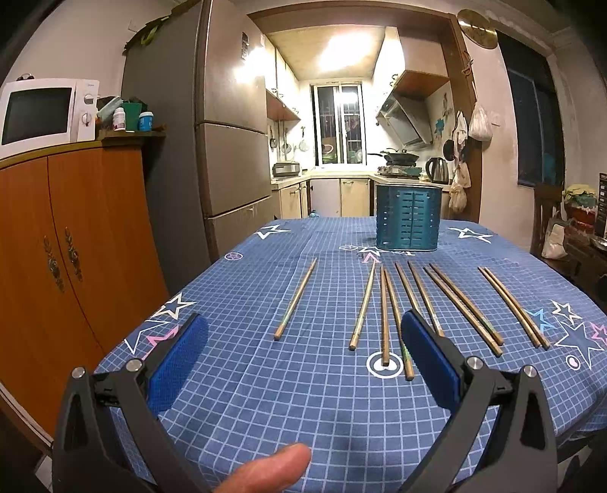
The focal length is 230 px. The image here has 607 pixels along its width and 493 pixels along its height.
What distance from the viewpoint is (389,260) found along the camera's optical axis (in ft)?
1.421

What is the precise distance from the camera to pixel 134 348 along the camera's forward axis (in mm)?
213

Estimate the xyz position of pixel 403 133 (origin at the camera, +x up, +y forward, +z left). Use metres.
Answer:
(1.365, 2.288, -1.137)

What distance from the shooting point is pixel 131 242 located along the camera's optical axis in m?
0.667

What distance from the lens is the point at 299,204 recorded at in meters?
2.328

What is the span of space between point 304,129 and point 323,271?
131.61 inches

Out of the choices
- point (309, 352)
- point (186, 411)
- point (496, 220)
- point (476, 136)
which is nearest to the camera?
point (186, 411)

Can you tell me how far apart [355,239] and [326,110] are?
3.345 metres

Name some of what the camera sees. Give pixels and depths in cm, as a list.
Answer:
- tall fridge (231,132): 82.8 cm
- table (303,398): 17.0 cm

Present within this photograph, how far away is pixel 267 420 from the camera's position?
0.482ft

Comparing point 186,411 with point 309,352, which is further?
point 309,352

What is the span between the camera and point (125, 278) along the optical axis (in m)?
0.640

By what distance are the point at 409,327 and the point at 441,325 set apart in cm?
18.6

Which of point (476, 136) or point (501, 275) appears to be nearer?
point (501, 275)

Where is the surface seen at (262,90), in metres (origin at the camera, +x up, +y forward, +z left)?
(0.879, 1.038, 0.233)

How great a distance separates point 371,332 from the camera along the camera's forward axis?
9.66 inches

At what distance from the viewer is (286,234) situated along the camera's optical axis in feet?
2.123

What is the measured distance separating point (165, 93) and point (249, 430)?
1.083 m
